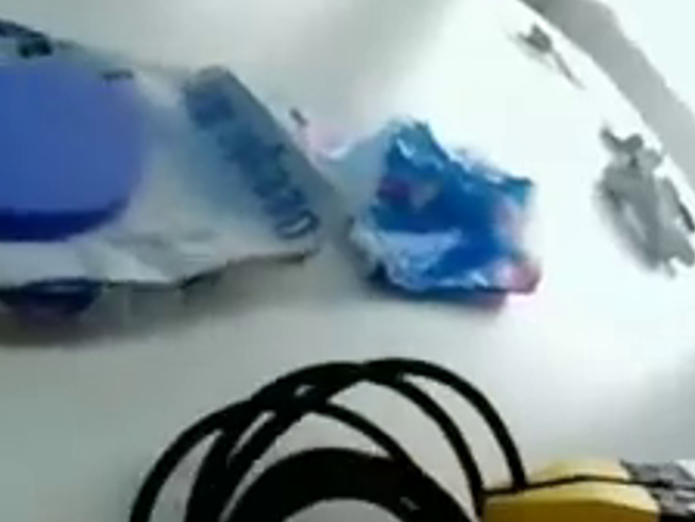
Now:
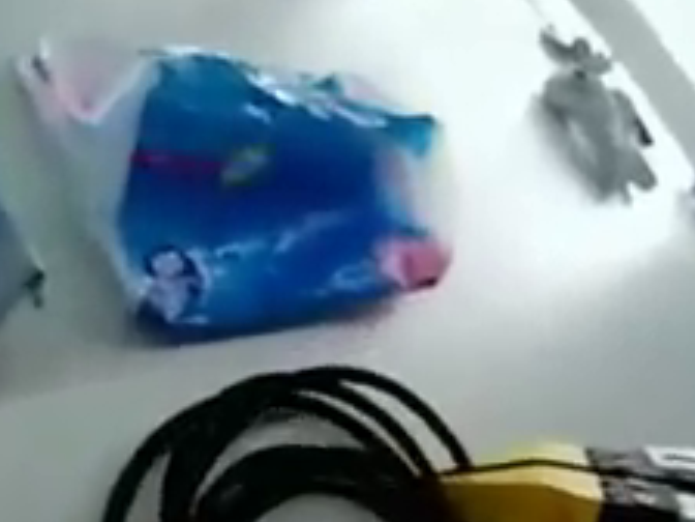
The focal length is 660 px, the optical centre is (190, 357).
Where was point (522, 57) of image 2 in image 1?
[584, 146]
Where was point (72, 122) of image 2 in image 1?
[320, 156]
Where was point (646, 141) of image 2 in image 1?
[691, 226]
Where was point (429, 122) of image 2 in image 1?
[528, 183]
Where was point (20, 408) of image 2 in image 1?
[313, 311]
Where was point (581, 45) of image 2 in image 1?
[636, 140]
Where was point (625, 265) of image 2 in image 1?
[666, 320]
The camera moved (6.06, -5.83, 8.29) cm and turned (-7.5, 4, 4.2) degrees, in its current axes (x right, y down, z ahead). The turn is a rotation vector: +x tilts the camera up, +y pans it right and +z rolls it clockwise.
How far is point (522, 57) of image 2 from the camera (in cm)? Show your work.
Match in image 1: (584, 146)
Lens distortion: too large to triangulate
Estimated depth ~ 54.5 cm
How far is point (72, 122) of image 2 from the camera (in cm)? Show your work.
Match in image 1: (320, 156)
Lens distortion: too large to triangulate
Estimated depth ~ 17.1 cm
